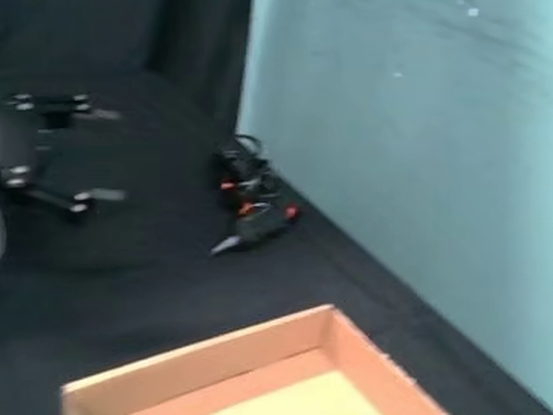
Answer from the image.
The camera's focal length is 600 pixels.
**Please determine how far apart the point at (457, 136) and the box at (193, 371) are. Report lengths in millimeters. Return JSON.**
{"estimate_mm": 578}

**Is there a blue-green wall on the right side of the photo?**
Yes, there is.

**Hey, which is nearer the camera, the point at (112, 315) or the point at (361, 154)? Return JSON.**
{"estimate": "point at (112, 315)"}

**So how far away from us is the box at (193, 371) in this picture, in millimeters? Return JSON.**
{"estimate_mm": 375}

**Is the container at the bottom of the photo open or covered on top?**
Open on top.

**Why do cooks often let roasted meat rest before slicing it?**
Resting helps the meat hold on to more of its juices when it is cut.

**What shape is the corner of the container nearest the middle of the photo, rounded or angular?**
Angular.

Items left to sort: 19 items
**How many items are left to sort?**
19 items

